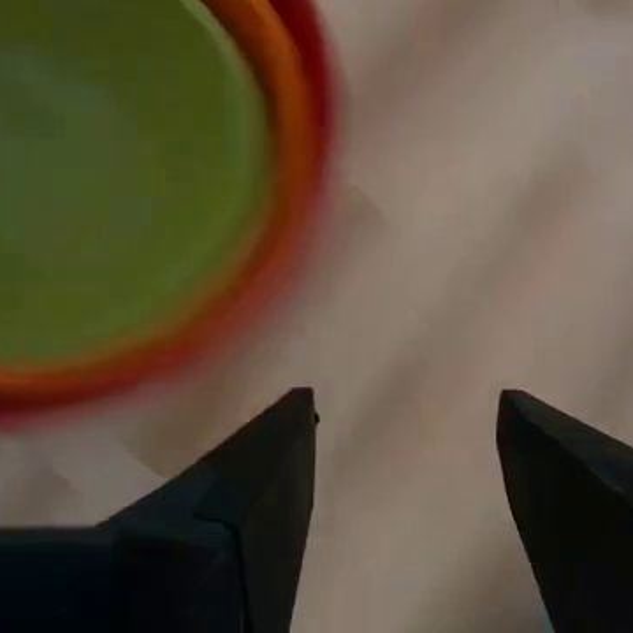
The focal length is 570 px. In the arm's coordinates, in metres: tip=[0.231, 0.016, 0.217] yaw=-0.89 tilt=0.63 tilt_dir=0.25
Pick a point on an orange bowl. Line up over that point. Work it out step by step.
Orange bowl: at (266, 269)
Going straight down, the gripper lands at: (269, 440)
Error right in the picture ≈ -0.016 m
Error up in the picture ≈ 0.069 m
Picture right, in the arm's axes = (cos(yaw), sin(yaw)) = (cos(-0.89), sin(-0.89)) = (0.629, -0.777)
Picture up, in the arm's axes = (-sin(yaw), cos(yaw)) = (0.777, 0.629)
Move = error right × picture right + error up × picture up = -0.016 × (0.629, -0.777) + 0.069 × (0.777, 0.629) = (0.044, 0.056) m
Goal = tip + move = (0.231, 0.016) + (0.044, 0.056) = (0.275, 0.072) m
Length of the move = √(0.044² + 0.056²) = 0.071 m
Lined up before the move (within 0.02 m)? 0.071 ≥ 0.02, so no
